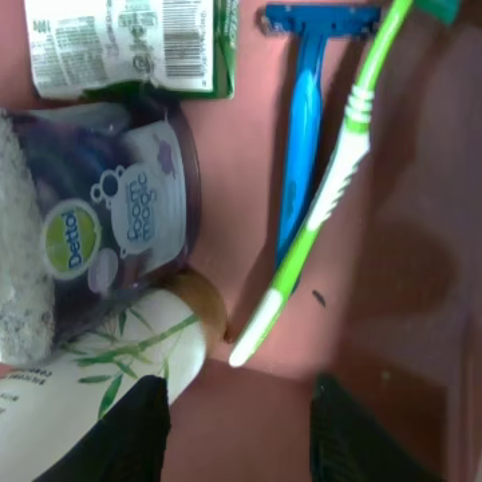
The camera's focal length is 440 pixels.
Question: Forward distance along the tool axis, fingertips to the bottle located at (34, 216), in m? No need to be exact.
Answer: 0.04 m

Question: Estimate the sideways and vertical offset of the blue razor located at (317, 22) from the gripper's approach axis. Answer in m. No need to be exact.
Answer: 0.03 m to the right, then 0.07 m up

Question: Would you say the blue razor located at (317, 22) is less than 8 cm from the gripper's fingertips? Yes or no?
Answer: No

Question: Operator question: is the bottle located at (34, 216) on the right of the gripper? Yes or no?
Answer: No

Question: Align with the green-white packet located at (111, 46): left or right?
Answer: Left

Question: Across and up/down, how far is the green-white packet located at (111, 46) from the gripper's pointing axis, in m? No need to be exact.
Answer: 0.04 m to the left, then 0.07 m up

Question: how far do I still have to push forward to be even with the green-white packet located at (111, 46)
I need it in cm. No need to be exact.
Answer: 11 cm

